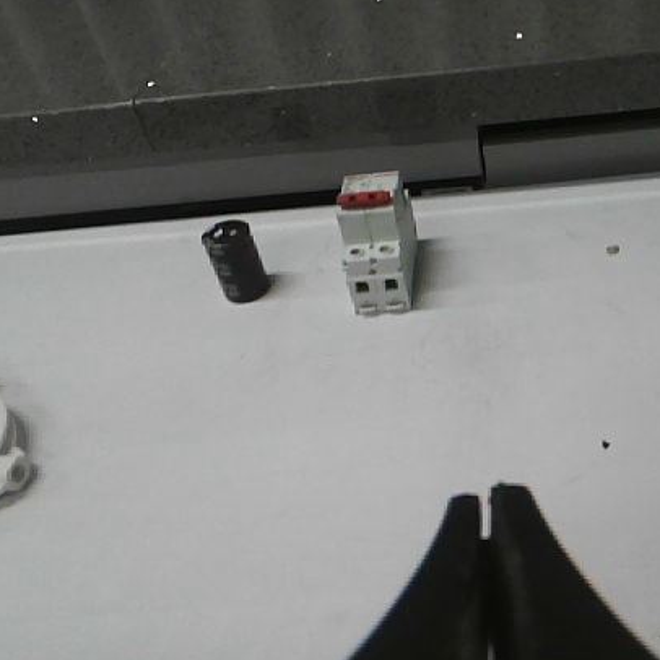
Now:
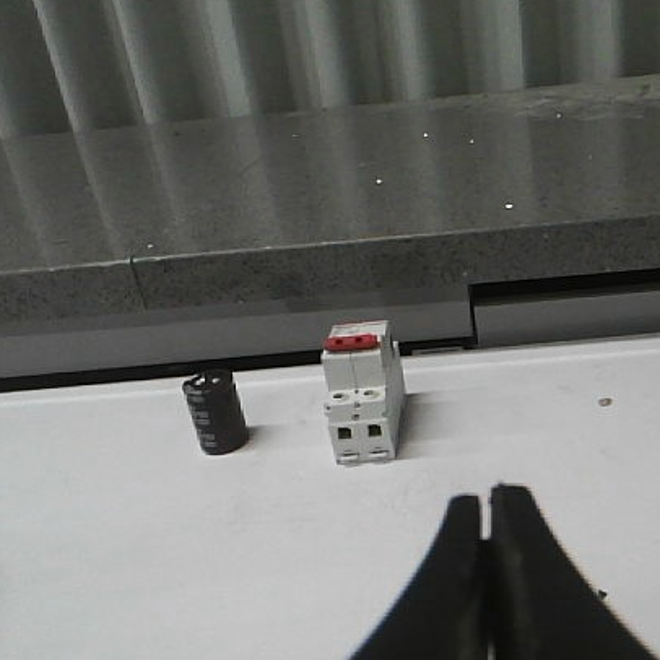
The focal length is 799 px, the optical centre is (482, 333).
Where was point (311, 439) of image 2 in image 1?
[330, 289]
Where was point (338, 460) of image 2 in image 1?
[358, 311]
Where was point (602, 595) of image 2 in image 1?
[604, 446]
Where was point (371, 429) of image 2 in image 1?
[388, 284]
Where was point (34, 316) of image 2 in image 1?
[43, 159]
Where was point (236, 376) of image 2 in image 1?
[250, 221]
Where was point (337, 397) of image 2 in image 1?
[353, 253]
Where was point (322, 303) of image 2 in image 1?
[329, 143]
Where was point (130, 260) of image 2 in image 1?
[133, 102]
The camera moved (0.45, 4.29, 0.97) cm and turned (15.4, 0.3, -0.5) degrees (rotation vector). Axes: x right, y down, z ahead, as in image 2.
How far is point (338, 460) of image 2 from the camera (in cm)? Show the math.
Same point in image 1: (358, 311)
Lens distortion: small
With the camera's turn undone = (358, 311) rotated by (-15.4, -0.3, 0.5) degrees = (349, 529)
Disparity in y = 529 - 460 = 69 px
Pixels from centre = 529 - 333 = 196 px
Depth = (focal length * move down - pixels from centre * move ahead) / disparity = (799 * 4.29 - 196 * 0.97) / 69 = (3427.71 - 190.12) / 69 = 3237.59 / 69 = 46.9 cm
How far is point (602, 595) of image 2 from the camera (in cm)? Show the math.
Same point in image 1: (604, 446)
Lens distortion: small
With the camera's turn undone = (604, 446) rotated by (-15.4, -0.3, 0.5) degrees = (607, 681)
Disparity in y = 681 - 595 = 86 px
Pixels from centre = 681 - 333 = 348 px
Depth = (focal length * move down - pixels from centre * move ahead) / disparity = (799 * 4.29 - 348 * 0.97) / 86 = (3427.71 - 337.56) / 86 = 3090.15 / 86 = 35.9 cm
